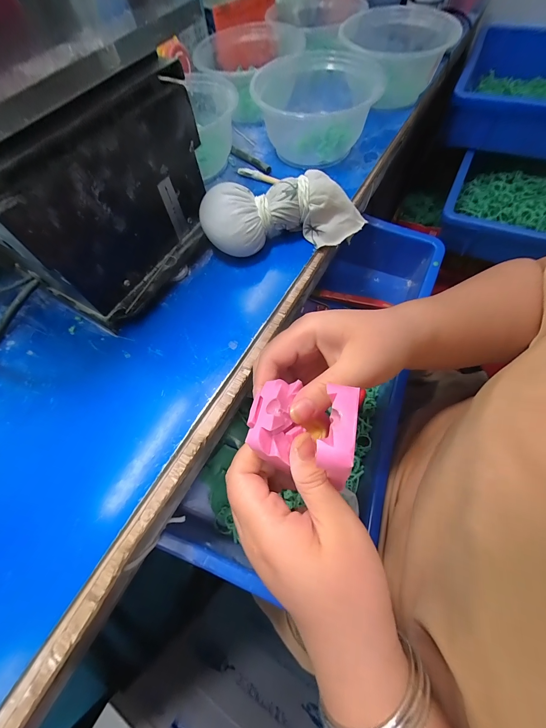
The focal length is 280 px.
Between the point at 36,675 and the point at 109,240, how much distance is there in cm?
26.3

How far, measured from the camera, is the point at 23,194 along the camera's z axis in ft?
0.494

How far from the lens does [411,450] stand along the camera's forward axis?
0.931 ft

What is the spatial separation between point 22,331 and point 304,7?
0.609 meters

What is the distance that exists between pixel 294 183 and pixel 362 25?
345 mm

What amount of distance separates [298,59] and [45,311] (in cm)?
38.5

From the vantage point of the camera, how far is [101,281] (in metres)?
0.216

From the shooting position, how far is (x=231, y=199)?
23.1cm

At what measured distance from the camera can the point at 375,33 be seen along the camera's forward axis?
1.268 feet

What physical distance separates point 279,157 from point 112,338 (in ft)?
0.930

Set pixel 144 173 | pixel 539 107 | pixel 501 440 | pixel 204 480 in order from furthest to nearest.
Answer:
pixel 539 107, pixel 204 480, pixel 144 173, pixel 501 440

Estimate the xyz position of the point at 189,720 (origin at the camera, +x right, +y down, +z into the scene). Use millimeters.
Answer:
(-86, 369, 292)

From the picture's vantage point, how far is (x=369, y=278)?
0.425 m

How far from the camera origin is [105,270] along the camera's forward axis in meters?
0.213

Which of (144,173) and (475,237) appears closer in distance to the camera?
(144,173)

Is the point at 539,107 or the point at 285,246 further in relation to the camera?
the point at 539,107

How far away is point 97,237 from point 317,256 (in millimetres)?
181

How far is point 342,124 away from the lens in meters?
0.280

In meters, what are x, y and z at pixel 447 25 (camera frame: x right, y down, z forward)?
(0.205, -0.398, 0.331)

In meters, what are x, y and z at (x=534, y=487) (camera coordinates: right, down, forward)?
(0.140, 0.066, 0.151)

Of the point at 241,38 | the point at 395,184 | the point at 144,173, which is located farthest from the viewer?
the point at 395,184

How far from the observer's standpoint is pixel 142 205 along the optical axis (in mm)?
214
